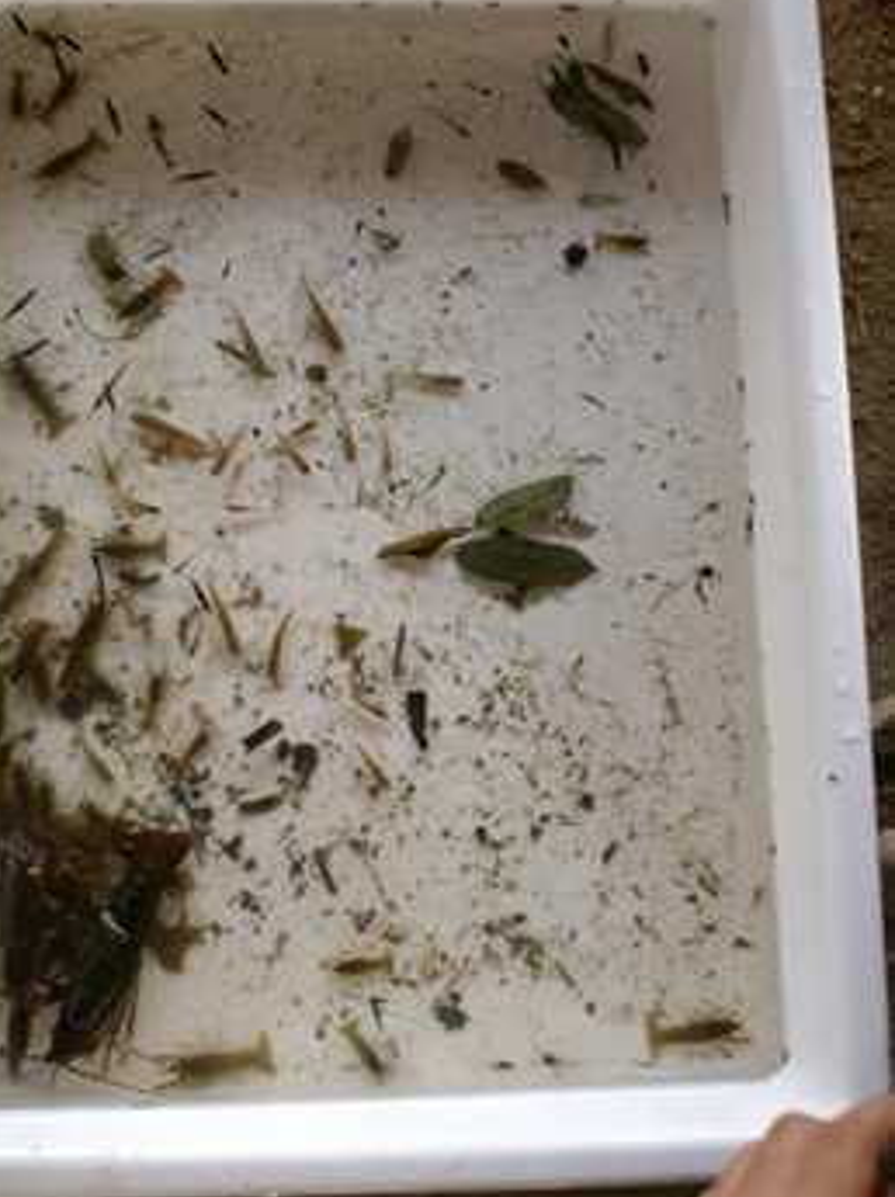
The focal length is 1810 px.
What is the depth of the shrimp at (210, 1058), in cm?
59.5
